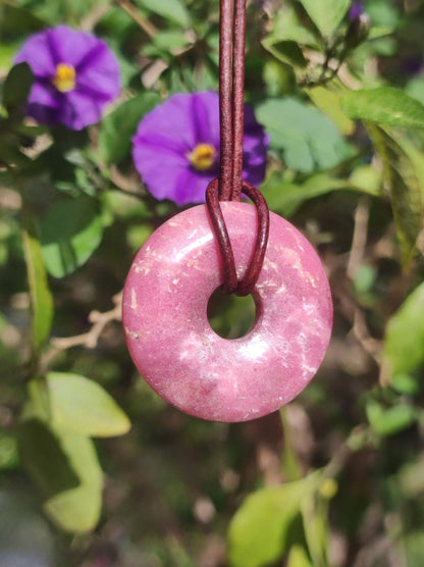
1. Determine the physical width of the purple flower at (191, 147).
about 3.0 cm
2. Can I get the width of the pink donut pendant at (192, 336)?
about 3.9 cm
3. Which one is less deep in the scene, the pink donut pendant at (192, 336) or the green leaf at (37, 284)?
the pink donut pendant
